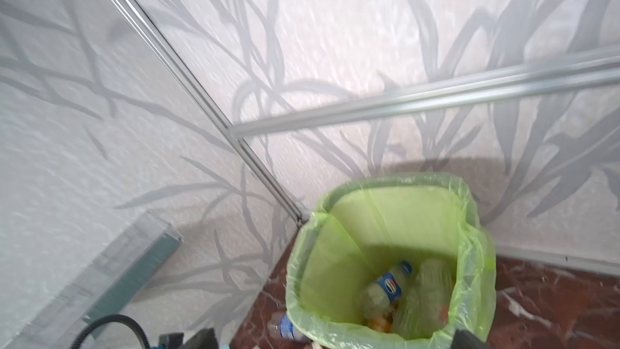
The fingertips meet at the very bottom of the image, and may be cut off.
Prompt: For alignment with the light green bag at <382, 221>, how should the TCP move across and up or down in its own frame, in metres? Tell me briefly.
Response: It's 0.111 metres right and 0.160 metres down.

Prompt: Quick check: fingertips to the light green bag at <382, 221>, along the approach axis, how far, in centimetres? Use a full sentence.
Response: Projected onto the approach axis, the distance from the fingertips to the light green bag at <382, 221> comes to 35.7 centimetres.

